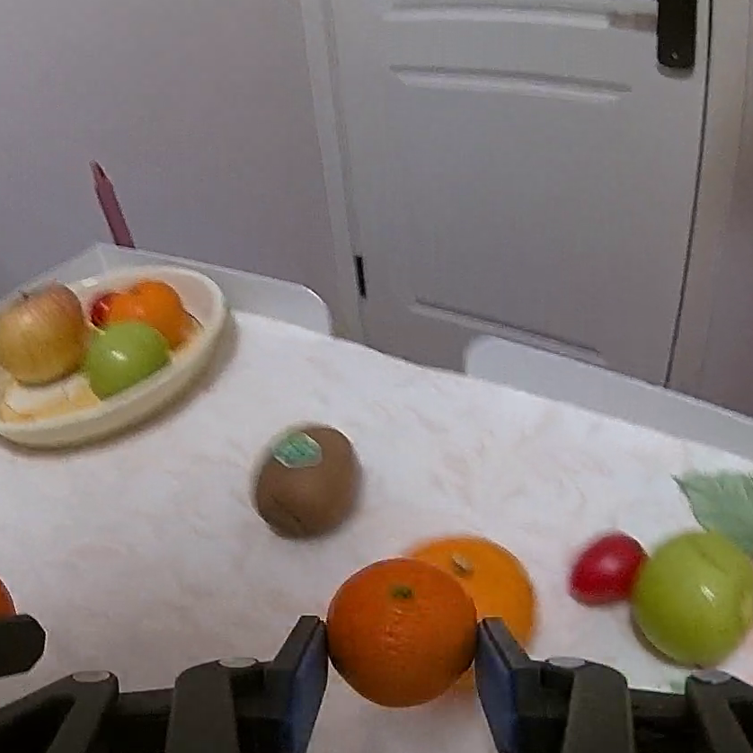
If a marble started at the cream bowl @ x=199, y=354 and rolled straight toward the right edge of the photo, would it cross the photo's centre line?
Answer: yes
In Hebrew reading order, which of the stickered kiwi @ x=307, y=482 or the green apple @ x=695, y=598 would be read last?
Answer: the stickered kiwi
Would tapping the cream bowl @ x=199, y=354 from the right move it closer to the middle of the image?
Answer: no
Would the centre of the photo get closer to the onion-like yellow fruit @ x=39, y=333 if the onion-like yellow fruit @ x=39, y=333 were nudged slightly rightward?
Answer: yes
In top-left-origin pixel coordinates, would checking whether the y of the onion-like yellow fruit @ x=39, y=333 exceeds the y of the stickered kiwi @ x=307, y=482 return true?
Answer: no
